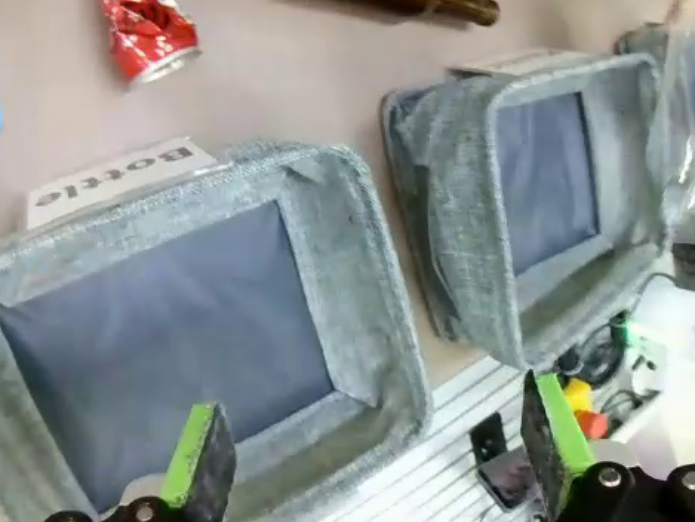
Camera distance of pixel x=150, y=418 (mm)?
About 345 millimeters

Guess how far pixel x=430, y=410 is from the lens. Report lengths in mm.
About 374 millimeters

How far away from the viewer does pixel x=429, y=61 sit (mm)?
About 437 millimeters

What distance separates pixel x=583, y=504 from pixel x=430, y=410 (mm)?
About 296 millimeters

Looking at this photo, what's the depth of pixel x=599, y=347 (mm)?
About 794 millimeters

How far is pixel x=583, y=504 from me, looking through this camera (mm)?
About 86 millimeters

